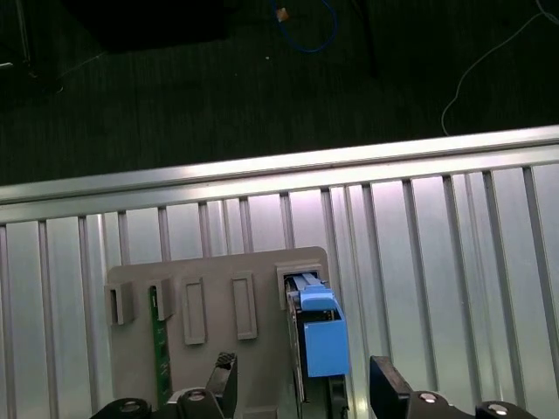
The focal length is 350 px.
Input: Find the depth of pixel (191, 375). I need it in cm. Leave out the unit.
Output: 31.3
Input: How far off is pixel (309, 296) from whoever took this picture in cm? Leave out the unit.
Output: 18.4
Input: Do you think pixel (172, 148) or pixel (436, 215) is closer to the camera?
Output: pixel (436, 215)
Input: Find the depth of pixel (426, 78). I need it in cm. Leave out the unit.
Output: 113.2
